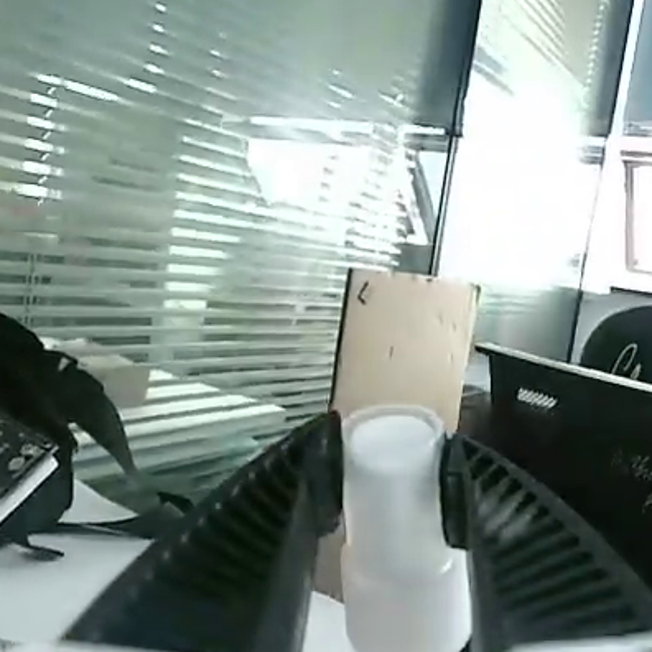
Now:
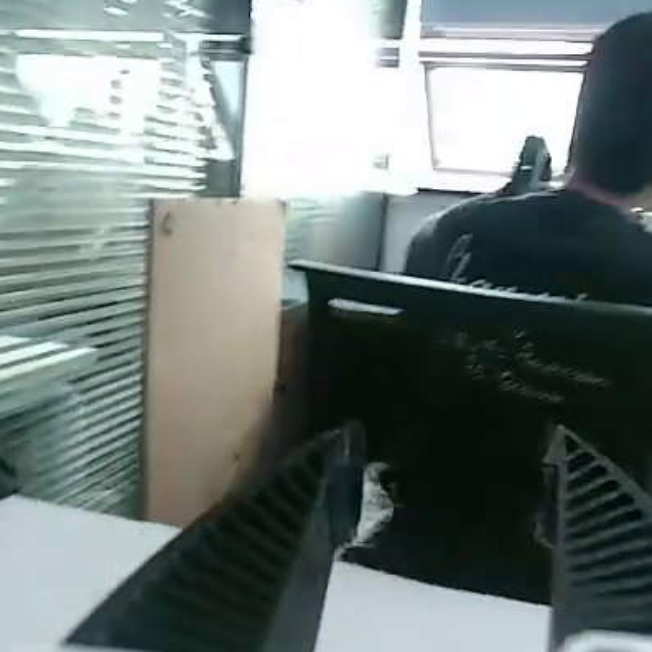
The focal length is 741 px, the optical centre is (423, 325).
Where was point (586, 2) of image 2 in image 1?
out of view
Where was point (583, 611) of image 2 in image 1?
on the gripper
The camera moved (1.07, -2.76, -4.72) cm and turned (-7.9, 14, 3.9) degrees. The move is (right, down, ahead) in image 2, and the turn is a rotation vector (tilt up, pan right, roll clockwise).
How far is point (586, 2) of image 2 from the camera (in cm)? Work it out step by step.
Same point in image 1: out of view, so can't triangulate
Depth ≈ 224.1 cm
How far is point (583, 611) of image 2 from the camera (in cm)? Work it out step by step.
Same point in image 1: it moves with the camera, so can't triangulate
Depth ≈ 8.6 cm
